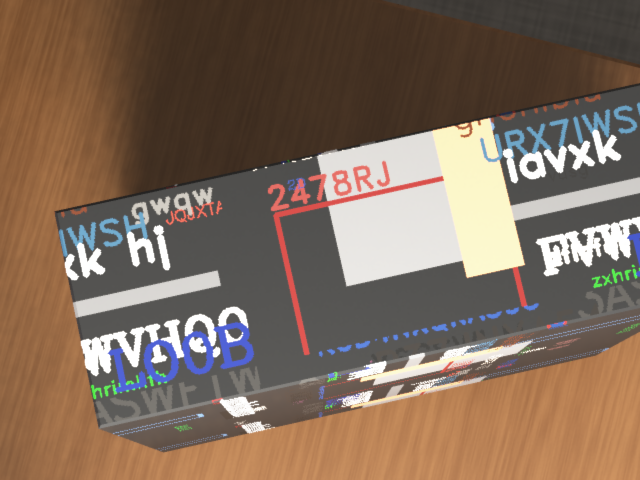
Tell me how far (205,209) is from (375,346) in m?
0.058

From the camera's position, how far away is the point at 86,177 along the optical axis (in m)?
0.701

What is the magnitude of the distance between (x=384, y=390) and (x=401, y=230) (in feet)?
0.419

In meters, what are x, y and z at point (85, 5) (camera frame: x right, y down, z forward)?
(-0.091, -0.091, 0.711)

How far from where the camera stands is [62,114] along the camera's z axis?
0.705 metres

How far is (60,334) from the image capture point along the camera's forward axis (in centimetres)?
69.3

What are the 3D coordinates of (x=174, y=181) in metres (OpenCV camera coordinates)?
(-0.056, -0.022, 0.701)

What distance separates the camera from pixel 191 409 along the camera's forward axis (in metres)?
0.486

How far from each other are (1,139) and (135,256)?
233 mm

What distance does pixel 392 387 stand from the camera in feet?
1.958

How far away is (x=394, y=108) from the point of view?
2.315 feet

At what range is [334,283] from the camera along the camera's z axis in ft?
1.591

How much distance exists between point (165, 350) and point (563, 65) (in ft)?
0.919

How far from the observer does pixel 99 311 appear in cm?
48.4

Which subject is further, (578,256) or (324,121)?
(324,121)

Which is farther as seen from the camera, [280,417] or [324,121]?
[324,121]

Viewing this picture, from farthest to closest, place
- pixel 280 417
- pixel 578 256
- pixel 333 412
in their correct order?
pixel 333 412 → pixel 280 417 → pixel 578 256

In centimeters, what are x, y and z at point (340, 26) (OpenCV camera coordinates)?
(0.8, -8.3, 71.0)

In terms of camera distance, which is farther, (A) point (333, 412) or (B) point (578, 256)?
(A) point (333, 412)

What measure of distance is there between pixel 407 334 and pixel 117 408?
79 millimetres

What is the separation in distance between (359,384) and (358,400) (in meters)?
0.088

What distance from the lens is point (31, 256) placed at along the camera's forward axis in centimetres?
69.7

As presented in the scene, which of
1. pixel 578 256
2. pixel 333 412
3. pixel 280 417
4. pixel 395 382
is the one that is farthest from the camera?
pixel 333 412
